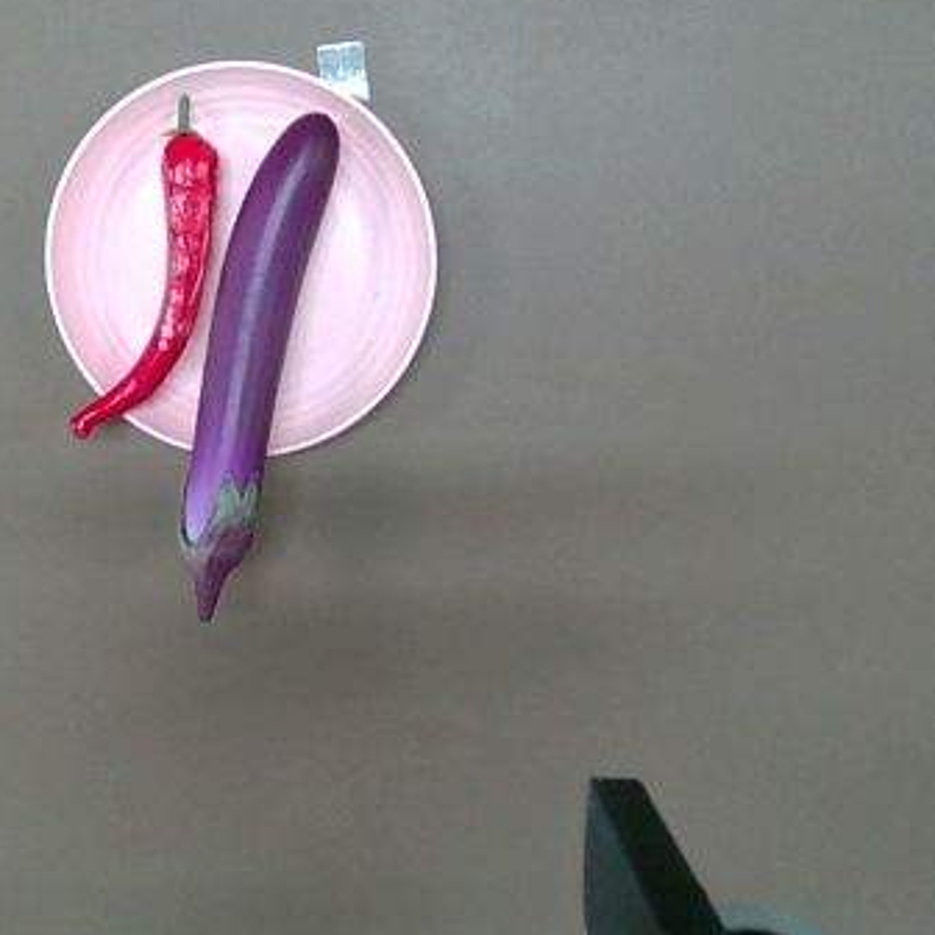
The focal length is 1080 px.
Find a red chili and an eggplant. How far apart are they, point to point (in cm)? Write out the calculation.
Red chili: pixel (193, 160), depth ≈ 53.7 cm
Eggplant: pixel (279, 221), depth ≈ 51.4 cm
Offset across the image ≈ 5.6 cm
Depth offset = 53.7 - 51.4 = 2.3 cm
Total distance = sqrt(offset across the image^2 + depth offset^2) = sqrt(5.6^2 + 2.3^2) = 6.1 cm
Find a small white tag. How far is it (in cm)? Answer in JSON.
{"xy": [340, 59], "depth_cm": 54.7}
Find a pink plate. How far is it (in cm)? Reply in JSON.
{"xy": [371, 271], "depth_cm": 55.1}
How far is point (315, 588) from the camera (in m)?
0.584
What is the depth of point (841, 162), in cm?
53.8
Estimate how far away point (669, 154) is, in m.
0.543
